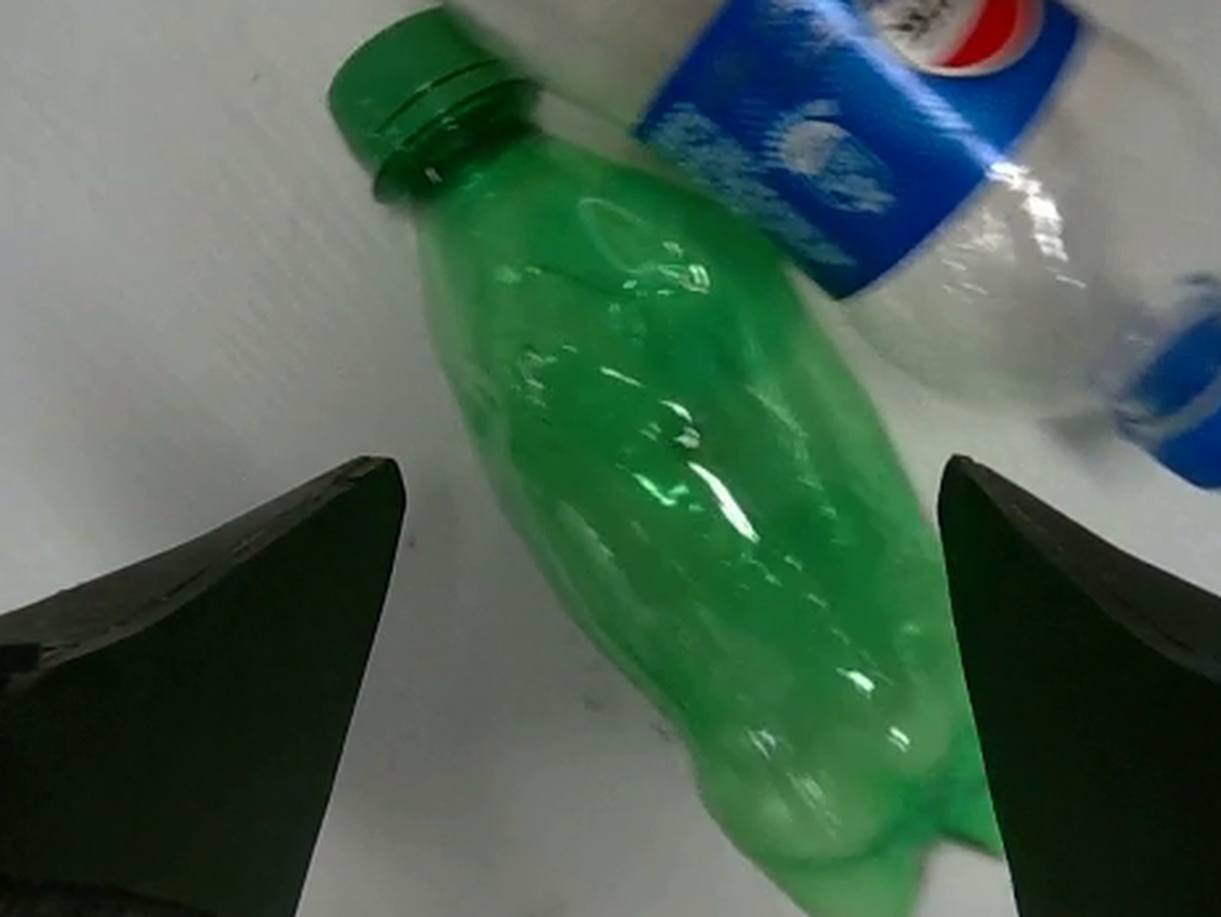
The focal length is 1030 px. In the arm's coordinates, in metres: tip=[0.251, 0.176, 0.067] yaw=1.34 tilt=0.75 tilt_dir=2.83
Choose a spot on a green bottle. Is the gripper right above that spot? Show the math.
Green bottle: at (656, 486)
Spot straight below the gripper: (664, 451)
Error right in the image ≈ -0.002 m
Error up in the image ≈ -0.007 m
Image right, in the arm's axes = (cos(yaw), sin(yaw)) = (cos(1.34), sin(1.34)) = (0.229, 0.973)
Image up, in the arm's axes = (-sin(yaw), cos(yaw)) = (-0.973, 0.229)
Move = error right * image right + error up * image up = -0.002 * (0.229, 0.973) + (-0.007) * (-0.973, 0.229) = (0.006, -0.004) m
New position = tip + move = (0.251, 0.176) + (0.006, -0.004) = (0.257, 0.172) m
Length of the move = sqrt(0.006^2 + (-0.004)^2) = 0.007 m
Lined up (within 0.02 m)? 0.007 < 0.02, so yes
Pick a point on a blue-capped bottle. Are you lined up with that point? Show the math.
Blue-capped bottle: at (847, 119)
Spot straight below the gripper: (664, 451)
Error right in the image ≈ 0.023 m
Error up in the image ≈ 0.051 m
Image right, in the arm's axes = (cos(yaw), sin(yaw)) = (cos(1.34), sin(1.34)) = (0.229, 0.973)
Image up, in the arm's axes = (-sin(yaw), cos(yaw)) = (-0.973, 0.229)
Move = error right * image right + error up * image up = 0.023 * (0.229, 0.973) + 0.051 * (-0.973, 0.229) = (-0.044, 0.034) m
New position = tip + move = (0.251, 0.176) + (-0.044, 0.034) = (0.207, 0.210) m
Length of the move = sqrt((-0.044)^2 + 0.034^2) = 0.056 m
Lined up (within 0.02 m)? 0.056 >= 0.02, so no
